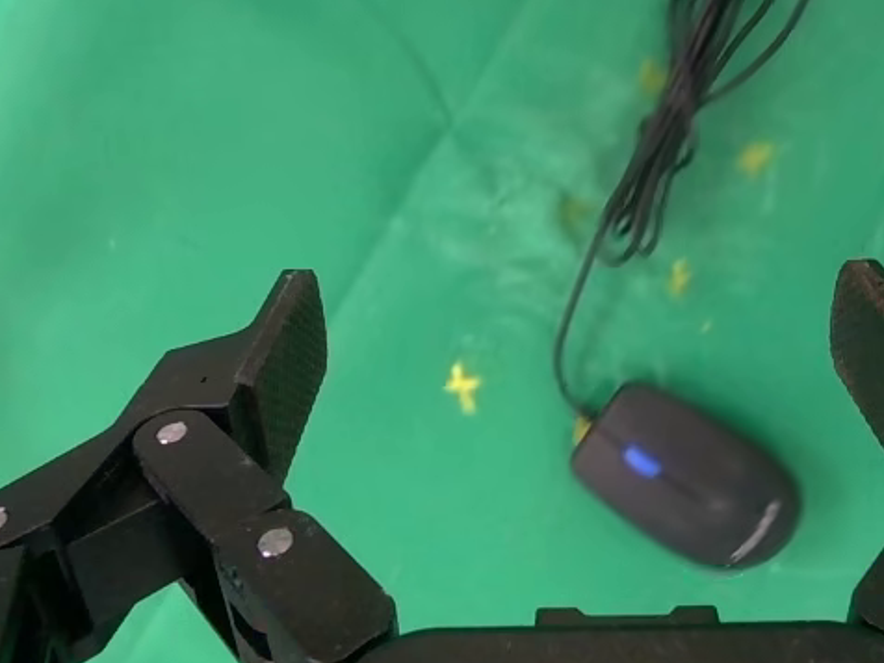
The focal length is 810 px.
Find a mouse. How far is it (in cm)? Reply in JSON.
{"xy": [665, 461], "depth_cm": 34.2}
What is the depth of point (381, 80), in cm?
29.6
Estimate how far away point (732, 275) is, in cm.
34.0
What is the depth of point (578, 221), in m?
0.322
